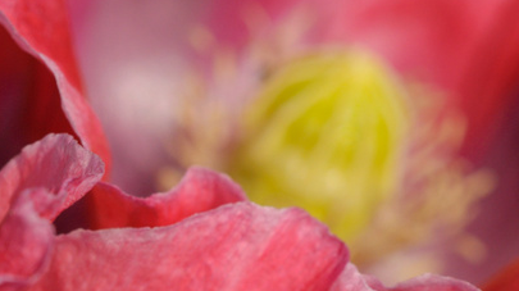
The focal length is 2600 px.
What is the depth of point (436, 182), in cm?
22.6
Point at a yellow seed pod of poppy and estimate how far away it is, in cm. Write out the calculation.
Pixel: (326, 137)
Opposite edges: (286, 207), (374, 54)
Span in pixels = sqrt((374 - 286)^2 + (207 - 54)^2) = 177 px
Actual span ≈ 1.4 cm
Distance = focal length * actual span / span in pixels = 2600 * 1.4 / 177 = 20.6 cm
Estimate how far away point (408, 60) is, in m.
0.223
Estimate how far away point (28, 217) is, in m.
0.134
